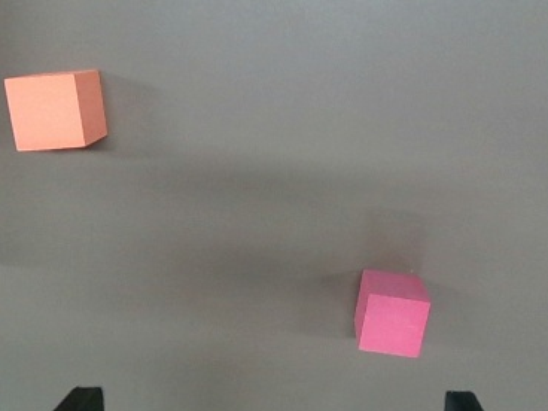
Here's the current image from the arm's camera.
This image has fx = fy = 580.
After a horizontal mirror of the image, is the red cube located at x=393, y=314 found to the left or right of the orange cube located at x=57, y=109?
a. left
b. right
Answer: a.
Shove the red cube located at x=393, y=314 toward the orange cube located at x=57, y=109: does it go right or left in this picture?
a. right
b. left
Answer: b.
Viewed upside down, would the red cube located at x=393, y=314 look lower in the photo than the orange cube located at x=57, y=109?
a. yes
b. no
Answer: b.
